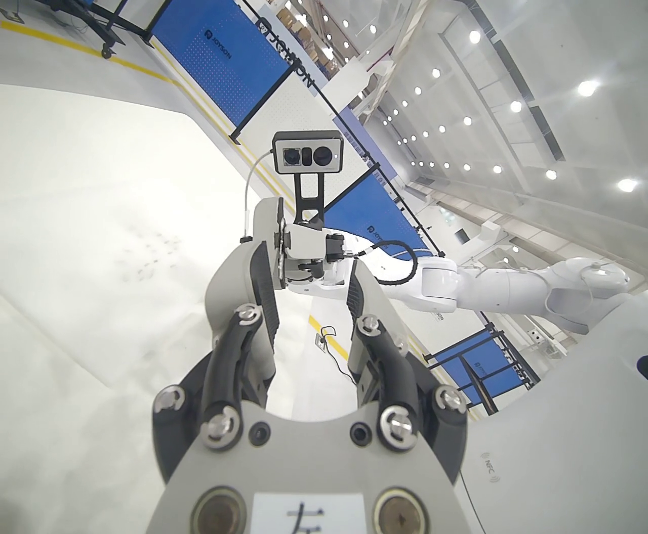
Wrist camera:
distance from camera to the surface at (165, 246) (metres) = 0.3
closer to camera (the surface at (474, 108) vs the surface at (54, 202)) = surface at (54, 202)
farther object (the surface at (517, 20) | the surface at (391, 199)) = surface at (517, 20)
nearest pick (the surface at (493, 143), the surface at (261, 54)) = surface at (261, 54)
